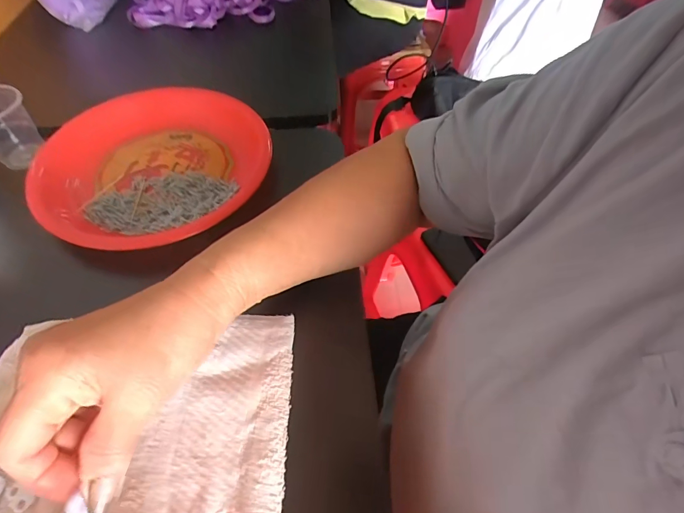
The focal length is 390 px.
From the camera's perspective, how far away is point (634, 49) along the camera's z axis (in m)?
0.190

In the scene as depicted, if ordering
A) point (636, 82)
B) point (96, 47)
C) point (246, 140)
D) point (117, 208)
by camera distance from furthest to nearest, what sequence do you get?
point (96, 47) → point (246, 140) → point (117, 208) → point (636, 82)

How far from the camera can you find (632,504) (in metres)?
0.159

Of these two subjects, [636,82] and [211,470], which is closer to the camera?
[636,82]

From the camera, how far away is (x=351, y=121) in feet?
4.208

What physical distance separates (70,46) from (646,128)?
76.5cm

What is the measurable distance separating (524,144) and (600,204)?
0.063 metres

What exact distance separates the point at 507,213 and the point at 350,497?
275 millimetres

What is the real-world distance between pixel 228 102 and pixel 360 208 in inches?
9.36

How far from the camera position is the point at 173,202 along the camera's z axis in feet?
1.229

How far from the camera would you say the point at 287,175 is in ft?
1.319

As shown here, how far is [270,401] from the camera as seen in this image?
0.266 m

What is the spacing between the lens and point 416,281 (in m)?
0.741

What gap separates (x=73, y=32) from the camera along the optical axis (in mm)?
592

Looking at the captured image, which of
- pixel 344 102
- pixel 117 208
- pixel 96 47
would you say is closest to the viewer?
pixel 117 208

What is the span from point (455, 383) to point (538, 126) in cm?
16.8

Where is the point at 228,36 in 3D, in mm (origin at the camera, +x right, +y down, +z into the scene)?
(-189, -365, 644)

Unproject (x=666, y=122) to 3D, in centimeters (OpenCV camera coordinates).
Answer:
(14.6, -6.0, 17.4)

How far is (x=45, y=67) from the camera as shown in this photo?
2.094 ft

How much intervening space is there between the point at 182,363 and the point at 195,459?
8.9cm

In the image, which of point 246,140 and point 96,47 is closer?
point 246,140

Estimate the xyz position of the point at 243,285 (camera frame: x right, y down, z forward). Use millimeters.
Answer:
(-58, 17, 231)

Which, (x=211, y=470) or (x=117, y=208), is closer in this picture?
(x=211, y=470)
